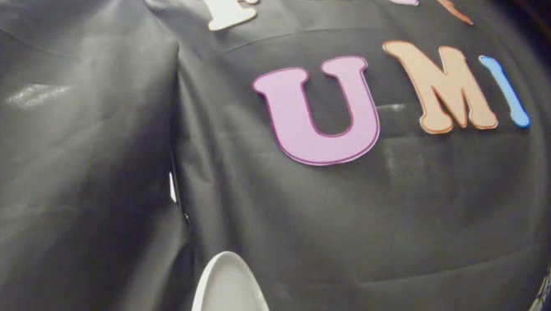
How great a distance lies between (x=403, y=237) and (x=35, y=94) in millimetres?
777

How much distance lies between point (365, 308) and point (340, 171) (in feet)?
1.14

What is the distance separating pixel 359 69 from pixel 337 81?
0.09 meters

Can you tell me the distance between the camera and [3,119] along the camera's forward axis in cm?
23.2

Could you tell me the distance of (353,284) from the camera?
1.625ft

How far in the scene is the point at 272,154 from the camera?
2.063 feet

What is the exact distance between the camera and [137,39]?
692 millimetres

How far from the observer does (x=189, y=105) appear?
70.3 centimetres

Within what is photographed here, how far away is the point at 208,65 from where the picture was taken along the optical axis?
79.4 centimetres

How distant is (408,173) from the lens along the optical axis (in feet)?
1.86

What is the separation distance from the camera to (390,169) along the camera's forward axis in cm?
57.6

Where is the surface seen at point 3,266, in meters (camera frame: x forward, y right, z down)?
(0.150, -0.291, 0.131)

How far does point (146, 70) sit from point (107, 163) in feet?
1.24

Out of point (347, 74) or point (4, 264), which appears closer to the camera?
point (4, 264)

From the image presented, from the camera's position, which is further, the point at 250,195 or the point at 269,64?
the point at 269,64

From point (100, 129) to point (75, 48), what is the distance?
0.922 feet

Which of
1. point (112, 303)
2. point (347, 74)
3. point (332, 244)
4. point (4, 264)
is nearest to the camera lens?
point (4, 264)

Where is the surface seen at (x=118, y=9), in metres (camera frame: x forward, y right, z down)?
(0.722, -0.483, -0.664)

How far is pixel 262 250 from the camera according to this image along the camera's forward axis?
21.08 inches

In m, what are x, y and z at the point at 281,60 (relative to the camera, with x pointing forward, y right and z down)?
(0.739, 0.039, -0.315)

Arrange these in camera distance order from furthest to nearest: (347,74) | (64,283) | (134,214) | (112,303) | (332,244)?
(347,74)
(332,244)
(134,214)
(112,303)
(64,283)

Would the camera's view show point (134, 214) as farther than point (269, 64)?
No

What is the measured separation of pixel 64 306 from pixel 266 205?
0.45 m
